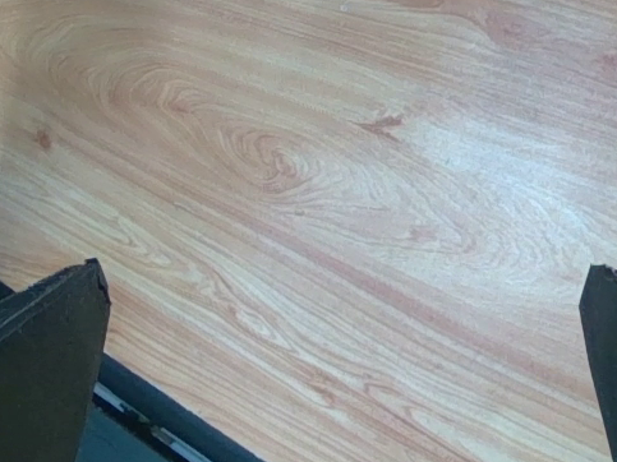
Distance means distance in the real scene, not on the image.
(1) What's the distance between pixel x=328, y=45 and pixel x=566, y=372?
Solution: roughly 7.4 inches
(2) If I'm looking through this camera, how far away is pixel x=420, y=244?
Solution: Maybe 15.2 inches.
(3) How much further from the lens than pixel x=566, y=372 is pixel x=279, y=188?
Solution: About 3.2 inches.
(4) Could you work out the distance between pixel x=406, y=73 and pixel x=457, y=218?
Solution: 2.8 inches or so.
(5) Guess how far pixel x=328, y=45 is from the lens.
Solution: That's 15.8 inches.
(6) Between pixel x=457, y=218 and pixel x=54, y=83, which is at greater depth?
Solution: I'd go with pixel x=54, y=83.
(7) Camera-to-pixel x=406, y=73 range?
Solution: I'd estimate 14.8 inches.
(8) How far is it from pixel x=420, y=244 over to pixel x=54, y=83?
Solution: 11.0 inches or so.
